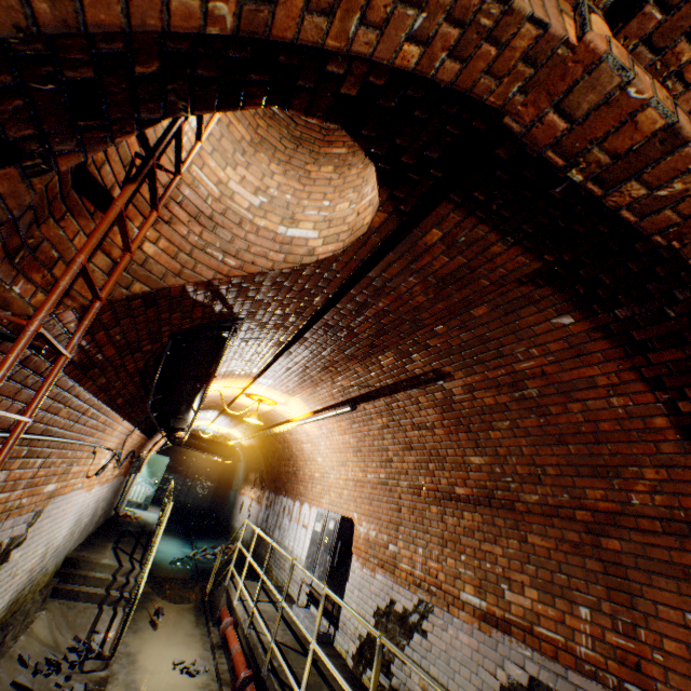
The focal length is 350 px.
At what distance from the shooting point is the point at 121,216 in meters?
1.60

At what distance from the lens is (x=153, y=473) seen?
14305 mm

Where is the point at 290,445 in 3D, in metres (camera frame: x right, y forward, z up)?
(-1.57, 9.93, -2.87)

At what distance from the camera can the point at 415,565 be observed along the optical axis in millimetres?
4734

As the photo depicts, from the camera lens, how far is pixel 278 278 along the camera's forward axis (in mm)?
2914

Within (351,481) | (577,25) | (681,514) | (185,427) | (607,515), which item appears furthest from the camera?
(351,481)

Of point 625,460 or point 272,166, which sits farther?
point 272,166

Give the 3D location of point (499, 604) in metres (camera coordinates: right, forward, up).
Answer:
(1.56, 3.50, -2.62)

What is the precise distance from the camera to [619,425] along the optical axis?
2.63 meters

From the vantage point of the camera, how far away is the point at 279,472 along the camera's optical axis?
1165cm

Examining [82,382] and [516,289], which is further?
[82,382]

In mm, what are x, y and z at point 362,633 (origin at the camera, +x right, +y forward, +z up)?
(252, 5195, -4327)

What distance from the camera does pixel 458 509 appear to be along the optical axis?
4.27 m

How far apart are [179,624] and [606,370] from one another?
9.33m

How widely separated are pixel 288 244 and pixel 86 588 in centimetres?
752

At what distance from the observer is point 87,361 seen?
2.61 m

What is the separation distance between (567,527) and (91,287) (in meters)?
3.97

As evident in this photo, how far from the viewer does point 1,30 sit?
612 mm

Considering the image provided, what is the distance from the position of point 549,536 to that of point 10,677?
6299 millimetres

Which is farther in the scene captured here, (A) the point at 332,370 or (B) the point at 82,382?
(A) the point at 332,370

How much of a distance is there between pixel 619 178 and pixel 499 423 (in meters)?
2.62

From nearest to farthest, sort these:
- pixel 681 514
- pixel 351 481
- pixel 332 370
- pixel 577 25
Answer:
pixel 577 25 < pixel 681 514 < pixel 332 370 < pixel 351 481

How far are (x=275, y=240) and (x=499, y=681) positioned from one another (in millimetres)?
4492
